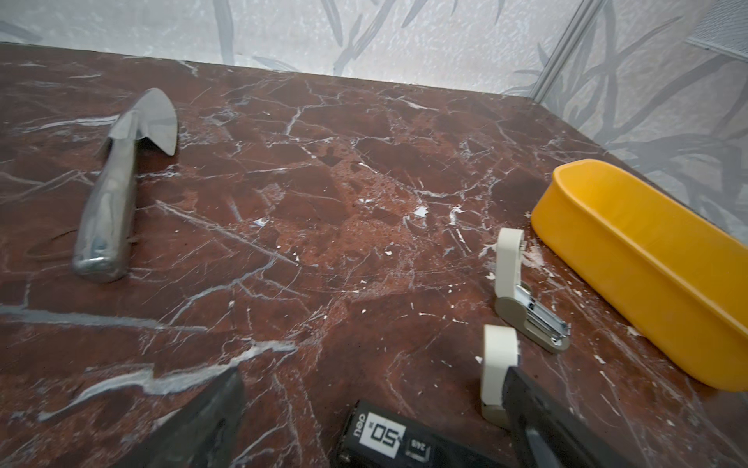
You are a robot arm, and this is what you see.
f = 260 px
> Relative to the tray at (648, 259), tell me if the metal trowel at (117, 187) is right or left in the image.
Left
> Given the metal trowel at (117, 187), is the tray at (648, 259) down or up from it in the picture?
Down
